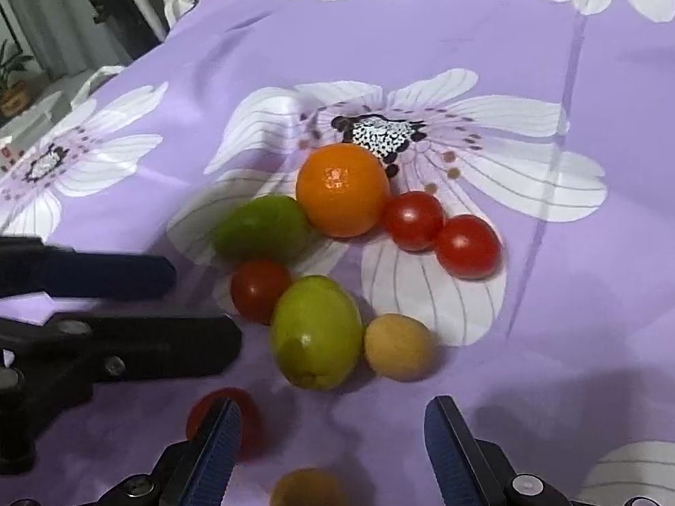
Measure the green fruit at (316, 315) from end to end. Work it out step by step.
Physical span ≈ 4.1 cm
Edges: (316, 275), (316, 389)
Apparent span = 389 - 275 = 114 px
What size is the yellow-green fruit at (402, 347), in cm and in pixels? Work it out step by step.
Physical span ≈ 2.6 cm
Edges: (364, 344), (435, 351)
Apparent span = √((435 - 364)² + (351 - 344)²) = 71 px
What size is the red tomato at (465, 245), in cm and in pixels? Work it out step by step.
Physical span ≈ 2.8 cm
Edges: (445, 225), (492, 272)
Apparent span = √((492 - 445)² + (272 - 225)²) = 66 px
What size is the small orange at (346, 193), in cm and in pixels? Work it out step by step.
Physical span ≈ 4.4 cm
Edges: (319, 148), (368, 230)
Apparent span = √((368 - 319)² + (230 - 148)²) = 96 px
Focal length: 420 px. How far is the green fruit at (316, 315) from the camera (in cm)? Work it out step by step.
Distance from the camera = focal length × physical span / apparent span = 420 × 4.1 / 114 = 15.1 cm
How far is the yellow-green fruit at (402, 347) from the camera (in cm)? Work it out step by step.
Distance from the camera = focal length × physical span / apparent span = 420 × 2.6 / 71 = 15.4 cm
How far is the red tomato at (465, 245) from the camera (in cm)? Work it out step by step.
Distance from the camera = focal length × physical span / apparent span = 420 × 2.8 / 66 = 17.8 cm
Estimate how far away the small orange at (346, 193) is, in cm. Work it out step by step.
Distance from the camera = focal length × physical span / apparent span = 420 × 4.4 / 96 = 19.3 cm
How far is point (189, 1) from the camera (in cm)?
52.0
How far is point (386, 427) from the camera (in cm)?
14.6
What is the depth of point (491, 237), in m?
0.167
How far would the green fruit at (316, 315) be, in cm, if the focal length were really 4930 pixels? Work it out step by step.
Distance from the camera = focal length × physical span / apparent span = 4930 × 4.1 / 114 = 177.3 cm
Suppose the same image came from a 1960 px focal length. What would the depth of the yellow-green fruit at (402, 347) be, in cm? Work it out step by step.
Distance from the camera = focal length × physical span / apparent span = 1960 × 2.6 / 71 = 71.8 cm
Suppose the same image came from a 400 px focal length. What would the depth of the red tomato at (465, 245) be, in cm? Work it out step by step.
Distance from the camera = focal length × physical span / apparent span = 400 × 2.8 / 66 = 17.0 cm
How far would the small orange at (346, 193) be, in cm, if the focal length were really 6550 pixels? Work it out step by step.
Distance from the camera = focal length × physical span / apparent span = 6550 × 4.4 / 96 = 300.2 cm
